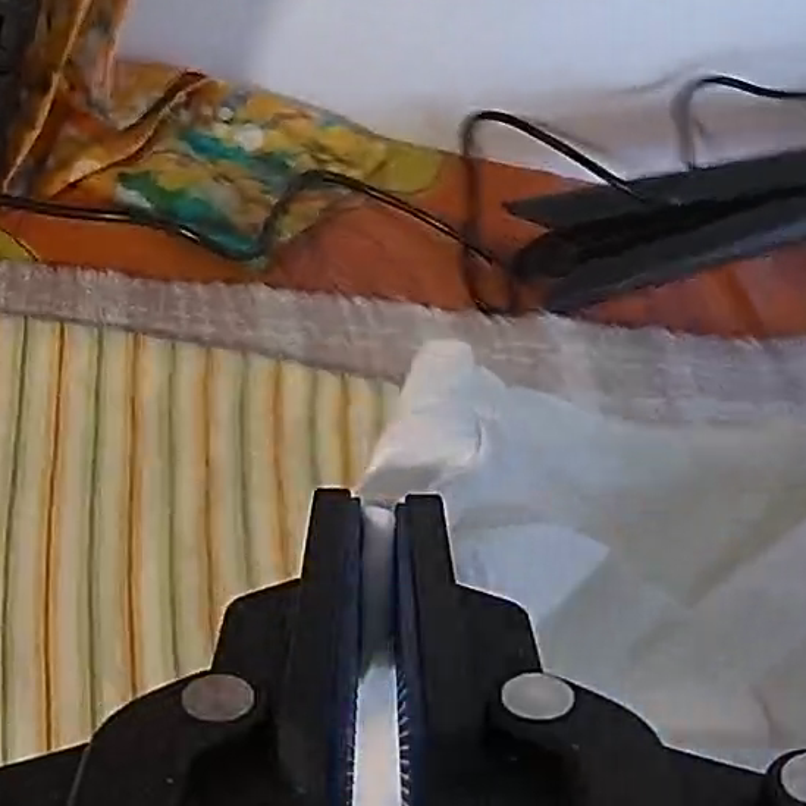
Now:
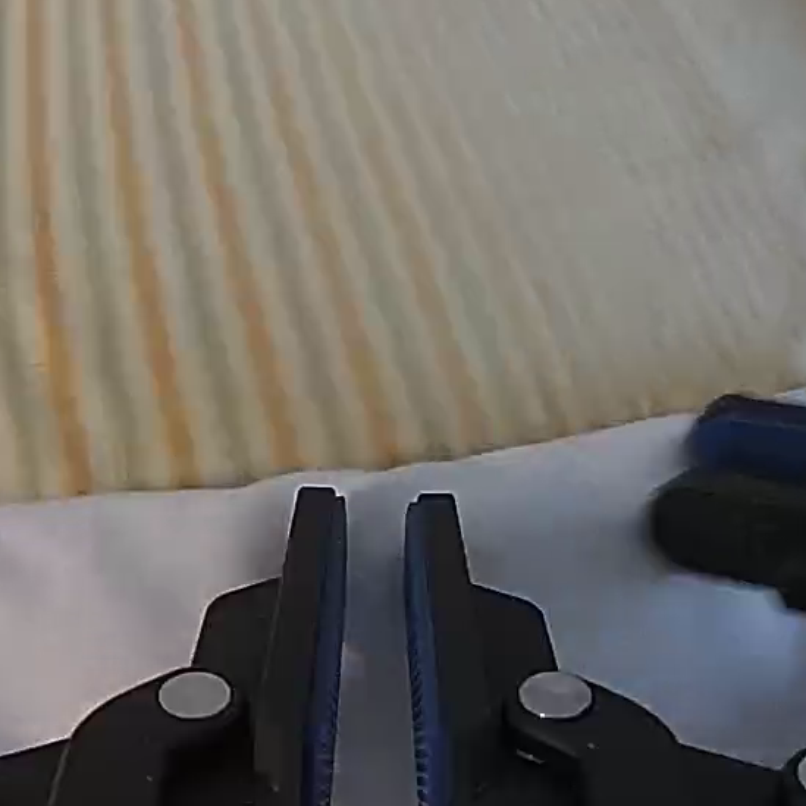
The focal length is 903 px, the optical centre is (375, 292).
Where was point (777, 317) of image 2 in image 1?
out of view
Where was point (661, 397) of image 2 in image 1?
out of view
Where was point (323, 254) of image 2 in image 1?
out of view
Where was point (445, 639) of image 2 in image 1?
on the gripper
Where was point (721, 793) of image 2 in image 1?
on the gripper
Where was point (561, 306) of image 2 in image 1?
out of view
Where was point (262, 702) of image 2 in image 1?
on the gripper
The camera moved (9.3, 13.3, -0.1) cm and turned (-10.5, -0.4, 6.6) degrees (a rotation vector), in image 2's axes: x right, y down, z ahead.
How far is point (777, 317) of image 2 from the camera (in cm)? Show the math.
Same point in image 1: out of view, so can't triangulate
Depth ≈ 21.2 cm
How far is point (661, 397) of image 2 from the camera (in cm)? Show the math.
Same point in image 1: out of view, so can't triangulate
Depth ≈ 18.6 cm
